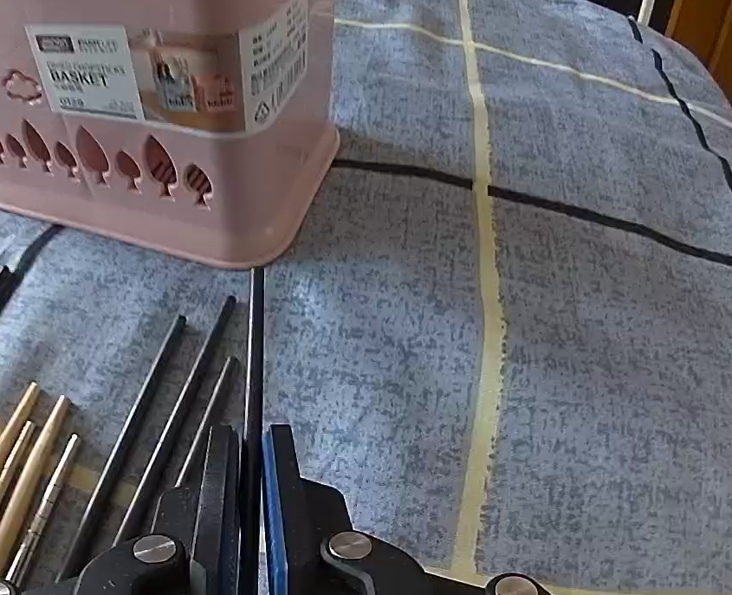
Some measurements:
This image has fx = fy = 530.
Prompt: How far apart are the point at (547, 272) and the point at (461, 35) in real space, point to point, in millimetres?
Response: roughly 208 millimetres

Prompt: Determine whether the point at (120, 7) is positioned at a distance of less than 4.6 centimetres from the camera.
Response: Nope.

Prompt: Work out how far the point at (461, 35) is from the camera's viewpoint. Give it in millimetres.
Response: 322 millimetres.

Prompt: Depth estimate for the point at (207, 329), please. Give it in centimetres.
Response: About 16.3 centimetres.

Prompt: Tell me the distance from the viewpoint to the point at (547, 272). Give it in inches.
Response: About 7.6 inches.

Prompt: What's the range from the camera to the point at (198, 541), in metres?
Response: Somewhere near 0.078 metres.

